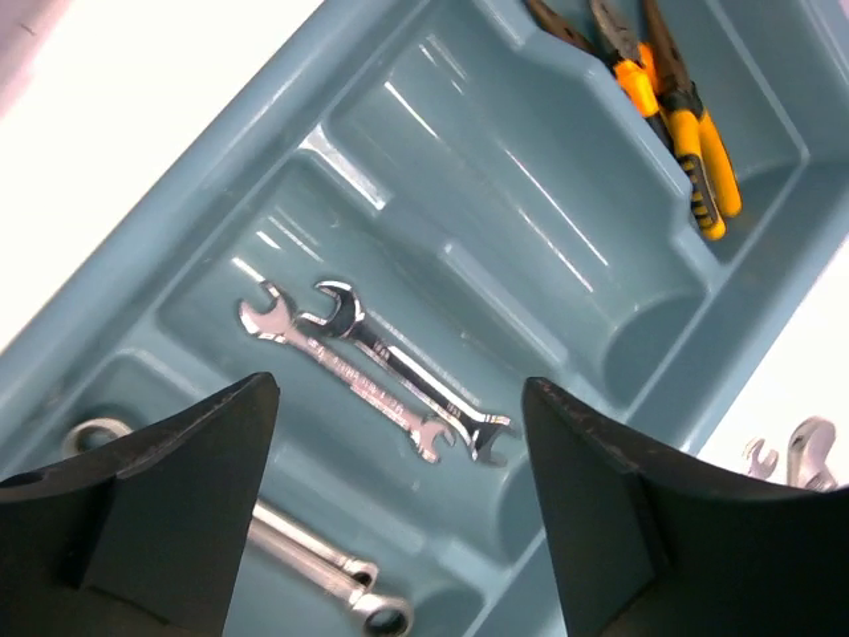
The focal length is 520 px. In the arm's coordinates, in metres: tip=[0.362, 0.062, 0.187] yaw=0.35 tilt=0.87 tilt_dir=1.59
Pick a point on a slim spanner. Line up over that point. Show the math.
Slim spanner: at (269, 325)
Going straight down, the gripper lands at: (312, 336)
Offset right in the image: about -0.023 m
Offset up in the image: about 0.006 m
Image right, in the arm's axes = (cos(yaw), sin(yaw)) = (cos(0.35), sin(0.35)) = (0.939, 0.343)
Image up, in the arm's axes = (-sin(yaw), cos(yaw)) = (-0.343, 0.939)
Move = offset right * image right + offset up * image up = -0.023 * (0.939, 0.343) + 0.006 * (-0.343, 0.939) = (-0.024, -0.002) m
Target = tip + move = (0.362, 0.062) + (-0.024, -0.002) = (0.338, 0.060) m
Distance to move = sqrt((-0.024)^2 + (-0.002)^2) = 0.024 m
Lined up already (within 0.02 m)? 0.024 >= 0.02, so no
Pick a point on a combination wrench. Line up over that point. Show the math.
Combination wrench: at (479, 427)
Going straight down, the gripper lands at: (312, 336)
Offset right in the image: about 0.106 m
Offset up in the image: about -0.062 m
Image right, in the arm's axes = (cos(yaw), sin(yaw)) = (cos(0.35), sin(0.35)) = (0.939, 0.343)
Image up, in the arm's axes = (-sin(yaw), cos(yaw)) = (-0.343, 0.939)
Move = offset right * image right + offset up * image up = 0.106 * (0.939, 0.343) + (-0.062) * (-0.343, 0.939) = (0.121, -0.022) m
Target = tip + move = (0.362, 0.062) + (0.121, -0.022) = (0.483, 0.040) m
Distance to move = sqrt(0.121^2 + (-0.022)^2) = 0.123 m
Lined up already (within 0.02 m)? 0.123 >= 0.02, so no
